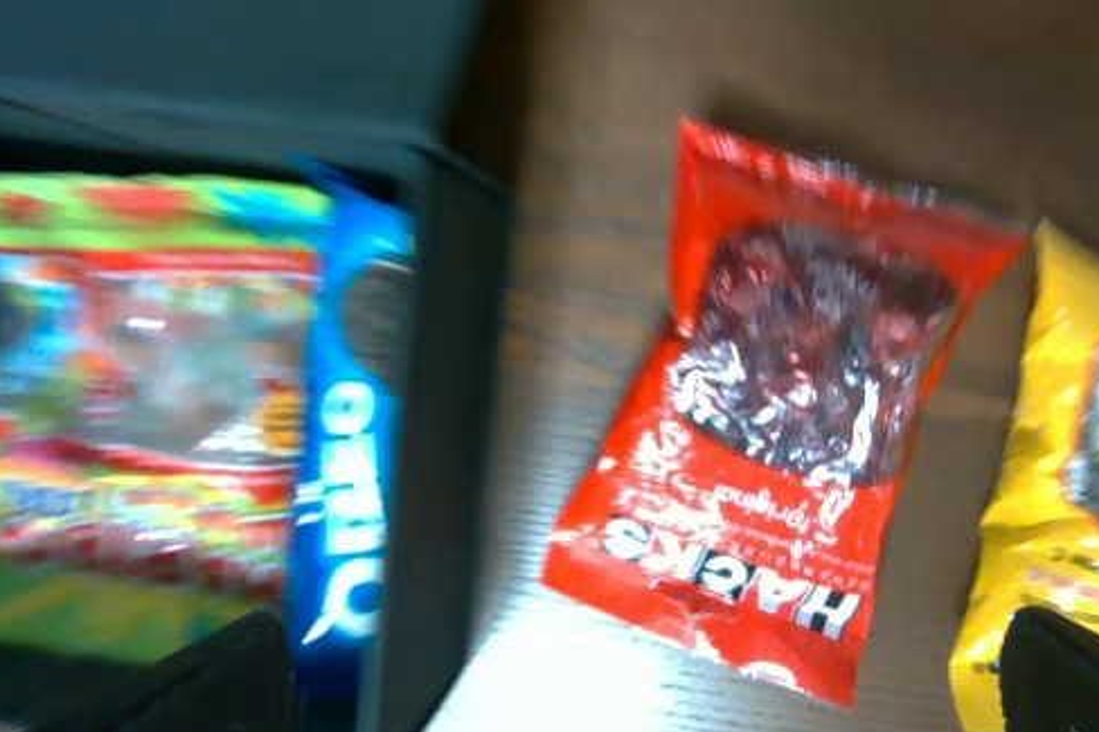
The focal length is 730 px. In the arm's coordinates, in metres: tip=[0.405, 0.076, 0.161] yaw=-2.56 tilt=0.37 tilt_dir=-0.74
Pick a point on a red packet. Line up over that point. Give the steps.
Red packet: pixel (724, 519)
Going straight down, the gripper lands at: (679, 477)
Gap right in the picture ≈ 0.015 m
Gap up in the picture ≈ -0.014 m
Picture right, in the arm's axes = (cos(yaw), sin(yaw)) = (cos(-2.56), sin(-2.56)) = (-0.836, -0.549)
Picture up, in the arm's axes = (-sin(yaw), cos(yaw)) = (0.549, -0.836)
Move = gap right × picture right + gap up × picture up = 0.015 × (-0.836, -0.549) + (-0.014) × (0.549, -0.836) = (-0.020, 0.003) m
Goal = tip + move = (0.405, 0.076) + (-0.020, 0.003) = (0.385, 0.079) m
Length of the move = √((-0.020)² + 0.003²) = 0.02022 m
Lined up before moving (within 0.02 m)? 0.02022 ≥ 0.02, so no
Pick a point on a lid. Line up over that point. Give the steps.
Lid: pixel (284, 64)
Going straight down, the gripper lands at: (679, 477)
Gap right in the picture ≈ -0.098 m
Gap up in the picture ≈ 0.113 m
Picture right, in the arm's axes = (cos(yaw), sin(yaw)) = (cos(-2.56), sin(-2.56)) = (-0.836, -0.549)
Picture up, in the arm's axes = (-sin(yaw), cos(yaw)) = (0.549, -0.836)
Move = gap right × picture right + gap up × picture up = -0.098 × (-0.836, -0.549) + 0.113 × (0.549, -0.836) = (0.144, -0.041) m
Goal = tip + move = (0.405, 0.076) + (0.144, -0.041) = (0.549, 0.035) m
Length of the move = √(0.144² + (-0.041)²) = 0.150 m
Lined up before moving (within 0.02 m)? 0.150 ≥ 0.02, so no
